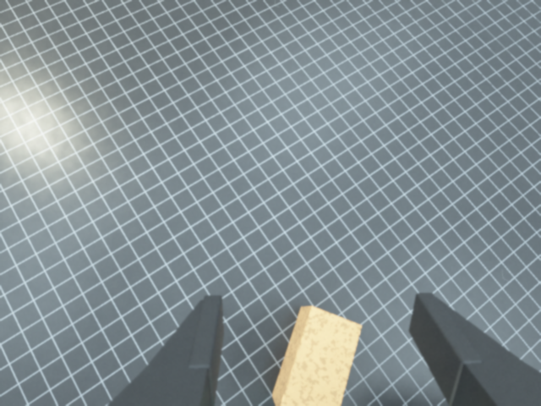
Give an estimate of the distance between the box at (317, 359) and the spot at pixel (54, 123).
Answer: The estimated distance from the spot at pixel (54, 123) to the box at (317, 359) is 29.8 cm.
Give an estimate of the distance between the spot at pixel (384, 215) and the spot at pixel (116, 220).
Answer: The estimated distance from the spot at pixel (116, 220) to the spot at pixel (384, 215) is 23.3 cm.
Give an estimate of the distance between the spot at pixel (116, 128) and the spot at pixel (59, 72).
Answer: The estimated distance from the spot at pixel (59, 72) to the spot at pixel (116, 128) is 8.3 cm.
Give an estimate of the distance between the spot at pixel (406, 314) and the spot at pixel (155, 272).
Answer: The estimated distance from the spot at pixel (155, 272) to the spot at pixel (406, 314) is 20.8 cm.
